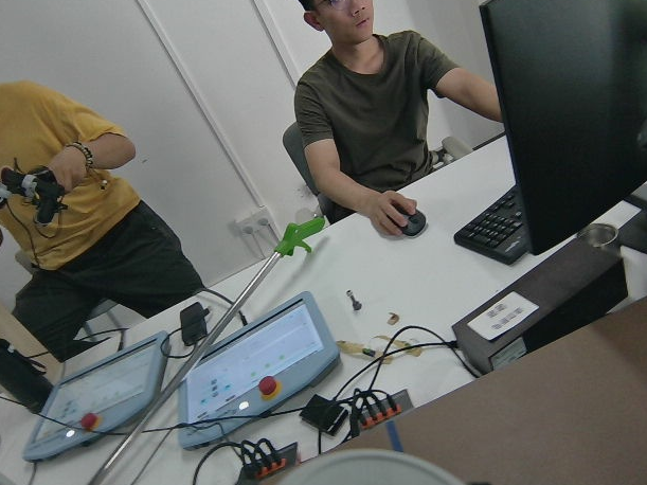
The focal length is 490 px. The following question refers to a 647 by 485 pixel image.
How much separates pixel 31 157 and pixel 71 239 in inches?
10.27

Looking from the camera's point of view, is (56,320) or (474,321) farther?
(56,320)

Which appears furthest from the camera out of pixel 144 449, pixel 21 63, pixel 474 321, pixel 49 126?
pixel 21 63

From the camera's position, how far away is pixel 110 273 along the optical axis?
149.7 centimetres

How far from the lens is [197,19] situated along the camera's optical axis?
80.26 inches

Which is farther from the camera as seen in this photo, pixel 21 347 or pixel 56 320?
pixel 56 320

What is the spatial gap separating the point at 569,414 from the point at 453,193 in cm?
66.5

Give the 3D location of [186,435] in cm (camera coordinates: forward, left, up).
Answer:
(79.4, 22.1, -31.3)

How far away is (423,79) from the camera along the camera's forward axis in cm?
142.0

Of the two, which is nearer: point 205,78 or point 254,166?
point 205,78

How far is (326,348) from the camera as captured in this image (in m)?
0.809

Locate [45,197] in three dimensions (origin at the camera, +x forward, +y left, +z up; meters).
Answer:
(1.099, 0.629, 0.102)

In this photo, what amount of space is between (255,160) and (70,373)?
1.431m

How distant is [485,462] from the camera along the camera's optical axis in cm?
47.5

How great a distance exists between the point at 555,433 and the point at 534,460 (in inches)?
1.33

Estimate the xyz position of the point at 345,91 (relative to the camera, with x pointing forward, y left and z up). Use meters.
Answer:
(1.408, -0.064, 0.436)

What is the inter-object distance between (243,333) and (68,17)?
5.521 feet

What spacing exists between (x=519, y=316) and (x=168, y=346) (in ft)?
2.402

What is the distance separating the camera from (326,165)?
131.8 centimetres

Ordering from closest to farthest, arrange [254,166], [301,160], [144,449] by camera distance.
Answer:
[144,449]
[301,160]
[254,166]

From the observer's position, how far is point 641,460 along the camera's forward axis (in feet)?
1.371

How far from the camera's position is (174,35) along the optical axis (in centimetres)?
204.5

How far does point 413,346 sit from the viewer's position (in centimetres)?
77.0
